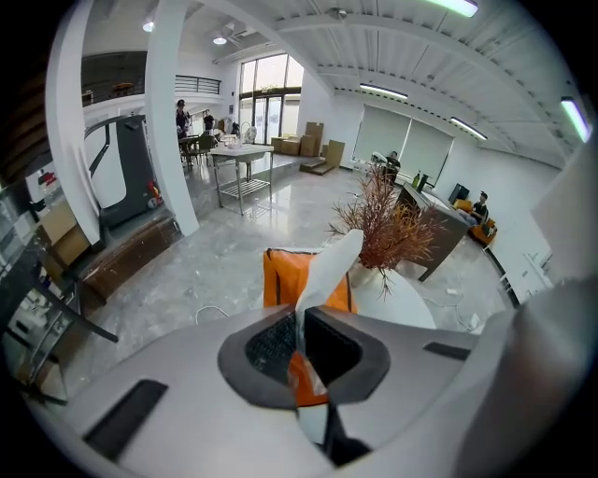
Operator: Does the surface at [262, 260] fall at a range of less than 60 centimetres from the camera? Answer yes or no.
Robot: no
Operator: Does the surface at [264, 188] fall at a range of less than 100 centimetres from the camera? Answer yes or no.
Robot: no
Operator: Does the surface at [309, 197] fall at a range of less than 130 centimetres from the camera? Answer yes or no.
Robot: no
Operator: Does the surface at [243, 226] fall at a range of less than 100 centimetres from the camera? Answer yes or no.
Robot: no
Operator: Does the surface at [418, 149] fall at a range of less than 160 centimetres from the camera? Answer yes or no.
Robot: no
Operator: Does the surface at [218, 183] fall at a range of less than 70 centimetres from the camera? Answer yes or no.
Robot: no
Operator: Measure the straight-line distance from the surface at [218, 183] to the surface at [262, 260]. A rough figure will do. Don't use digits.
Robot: one hundred twenty-one centimetres
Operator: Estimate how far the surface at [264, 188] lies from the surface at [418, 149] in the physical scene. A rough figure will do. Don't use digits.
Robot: five hundred twenty-eight centimetres
